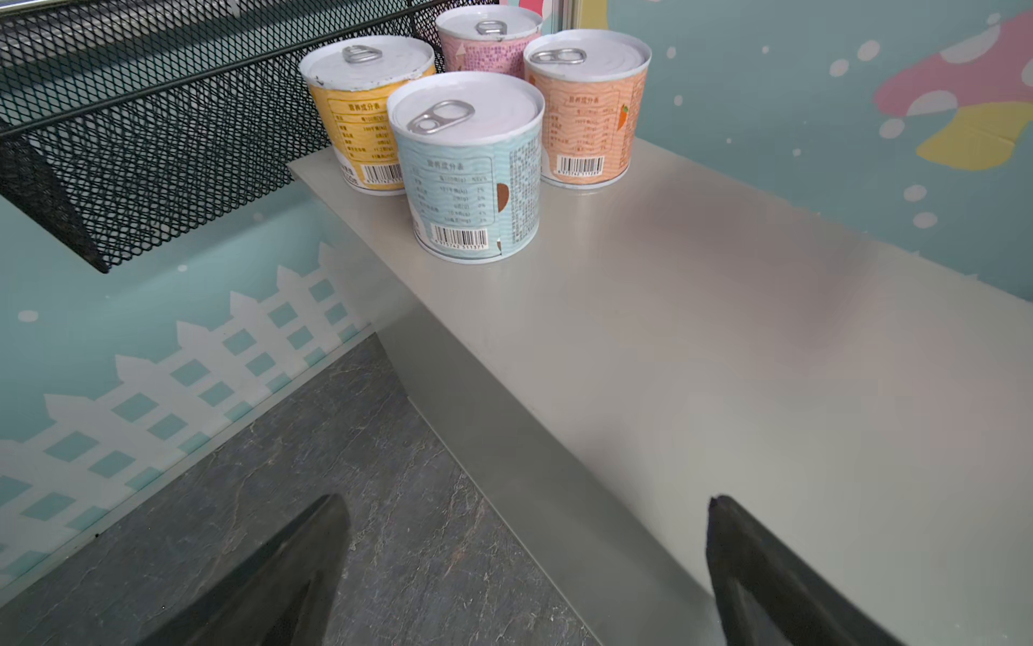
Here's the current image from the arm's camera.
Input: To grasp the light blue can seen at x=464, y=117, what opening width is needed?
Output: Around 66 mm, I'd say.
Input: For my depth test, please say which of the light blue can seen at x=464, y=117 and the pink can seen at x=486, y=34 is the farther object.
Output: Looks like the pink can.
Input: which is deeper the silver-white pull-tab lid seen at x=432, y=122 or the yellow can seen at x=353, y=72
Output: It would be the yellow can.
